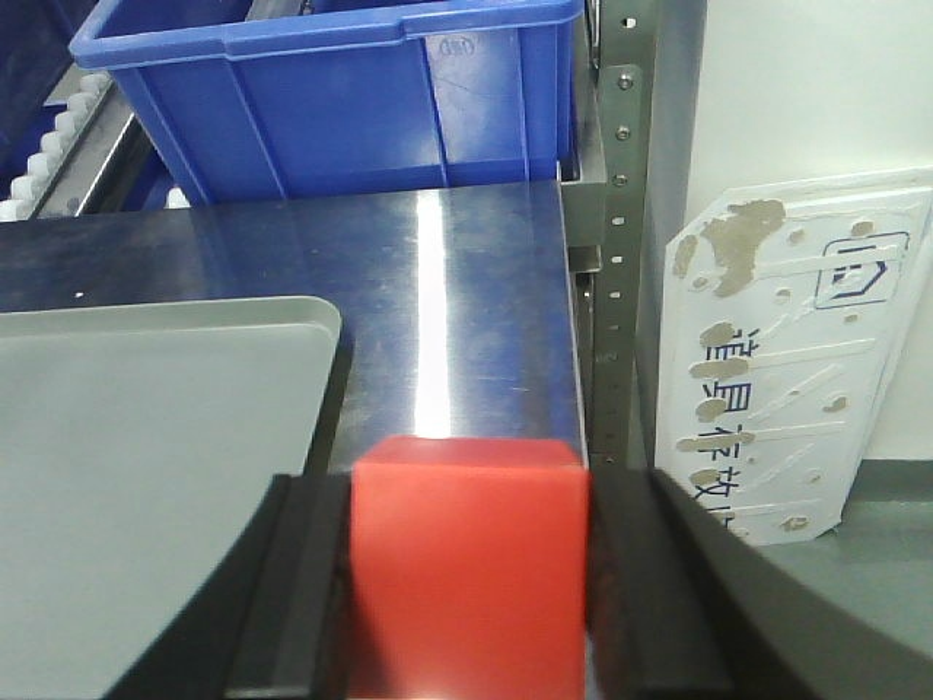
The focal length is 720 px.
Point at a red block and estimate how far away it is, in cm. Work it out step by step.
Pixel: (467, 525)
Edge pixels: (350, 567), (585, 571)
Size in pixels = sqrt((585 - 350)^2 + (571 - 567)^2) = 235 px
Real size: about 3.2 cm
Distance = focal length * real size / size in pixels = 720 * 3.2 / 235 = 9.8 cm
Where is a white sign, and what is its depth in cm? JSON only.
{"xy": [773, 365], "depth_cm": 89.3}
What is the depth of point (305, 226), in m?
0.54
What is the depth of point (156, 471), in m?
0.38
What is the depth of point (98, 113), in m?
0.74
